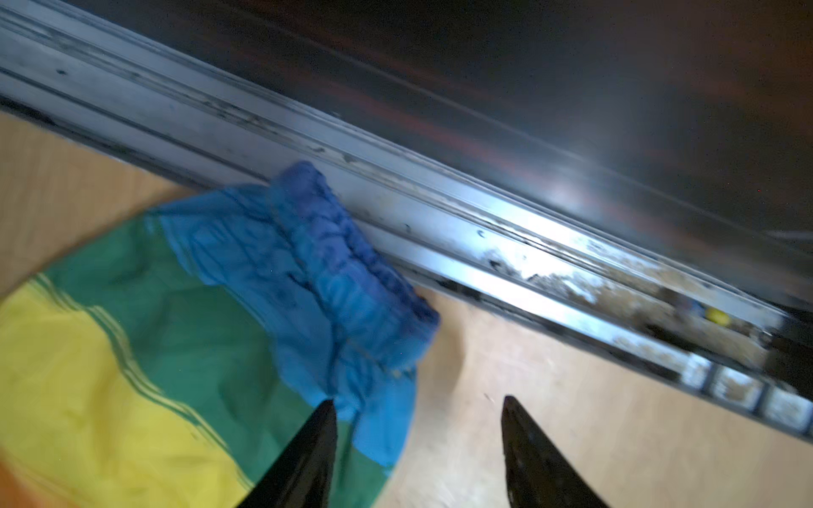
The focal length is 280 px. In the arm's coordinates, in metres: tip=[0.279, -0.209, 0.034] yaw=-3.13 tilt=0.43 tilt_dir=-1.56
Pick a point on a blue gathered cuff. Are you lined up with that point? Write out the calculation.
Blue gathered cuff: at (352, 286)
Going straight down, the gripper lands at: (408, 386)
Offset right in the picture ≈ -0.023 m
Offset up in the picture ≈ 0.038 m
Picture right, in the arm's axes = (cos(yaw), sin(yaw)) = (cos(-3.13), sin(-3.13)) = (-1.000, -0.012)
Picture up, in the arm's axes = (-sin(yaw), cos(yaw)) = (0.012, -1.000)
Move = offset right · picture right + offset up · picture up = -0.023 · (-1.000, -0.012) + 0.038 · (0.012, -1.000) = (0.023, -0.038) m
Goal = tip + move = (0.279, -0.209) + (0.023, -0.038) = (0.302, -0.247) m
Length of the move = √(0.023² + (-0.038)²) = 0.044 m
Lined up (within 0.02 m)? 0.044 ≥ 0.02, so no
